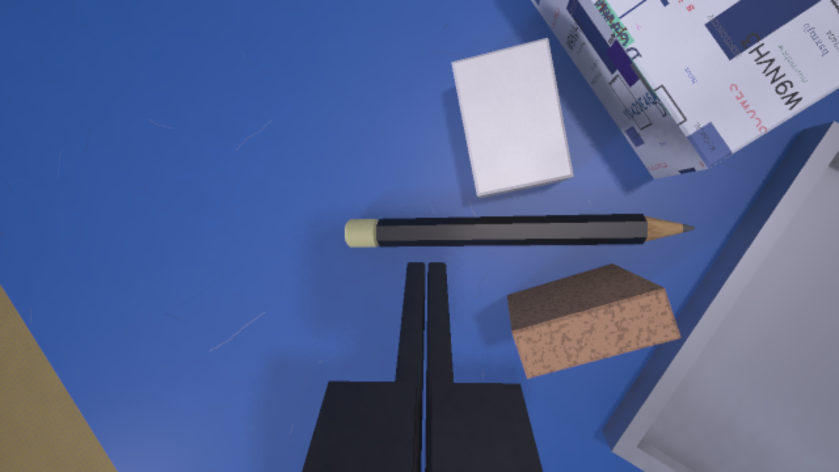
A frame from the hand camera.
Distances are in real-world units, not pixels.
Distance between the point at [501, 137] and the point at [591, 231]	4.7 centimetres
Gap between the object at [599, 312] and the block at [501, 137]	3.4 centimetres
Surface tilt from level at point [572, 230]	1 degree
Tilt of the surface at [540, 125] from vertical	90 degrees
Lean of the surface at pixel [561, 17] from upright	0 degrees
